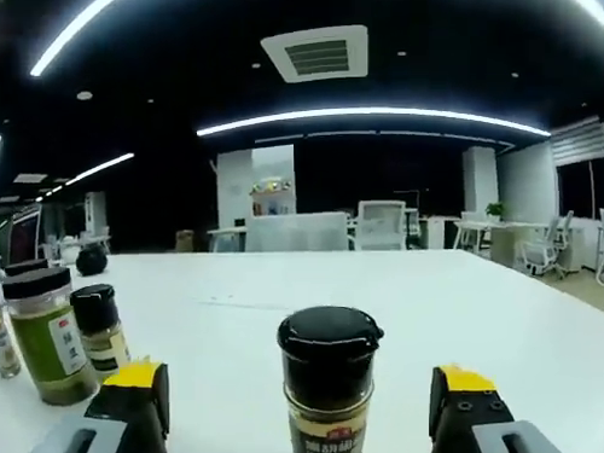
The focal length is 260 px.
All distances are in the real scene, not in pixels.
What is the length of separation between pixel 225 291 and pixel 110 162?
552.1cm

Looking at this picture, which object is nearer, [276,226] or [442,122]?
[276,226]

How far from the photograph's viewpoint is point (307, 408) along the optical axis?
8.0 cm

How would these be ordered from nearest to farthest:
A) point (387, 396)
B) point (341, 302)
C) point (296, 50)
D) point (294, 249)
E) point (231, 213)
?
point (387, 396) → point (341, 302) → point (294, 249) → point (296, 50) → point (231, 213)

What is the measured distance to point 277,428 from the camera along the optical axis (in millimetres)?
142

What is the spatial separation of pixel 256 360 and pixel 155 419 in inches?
7.75

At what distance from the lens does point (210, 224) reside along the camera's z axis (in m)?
5.28

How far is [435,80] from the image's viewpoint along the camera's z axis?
97.34 inches

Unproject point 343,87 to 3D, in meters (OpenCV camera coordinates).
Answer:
(0.534, -1.806, 2.921)

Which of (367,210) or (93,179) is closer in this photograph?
(367,210)

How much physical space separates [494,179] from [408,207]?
3.77 m

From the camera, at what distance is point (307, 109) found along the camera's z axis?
3.58 meters

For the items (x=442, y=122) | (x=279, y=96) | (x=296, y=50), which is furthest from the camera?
(x=442, y=122)

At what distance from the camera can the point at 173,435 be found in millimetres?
121

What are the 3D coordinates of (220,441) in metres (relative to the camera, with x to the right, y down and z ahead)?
(-0.057, 0.148, 0.123)

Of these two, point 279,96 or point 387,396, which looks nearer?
point 387,396

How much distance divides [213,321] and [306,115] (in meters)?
3.82

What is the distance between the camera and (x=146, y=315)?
13.90 inches

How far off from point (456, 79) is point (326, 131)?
2888 mm

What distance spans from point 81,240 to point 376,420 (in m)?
5.86

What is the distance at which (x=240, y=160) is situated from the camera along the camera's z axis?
5355mm

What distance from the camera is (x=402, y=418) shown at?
0.459 ft

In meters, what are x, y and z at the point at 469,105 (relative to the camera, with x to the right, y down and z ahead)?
(2.495, -1.889, 2.924)
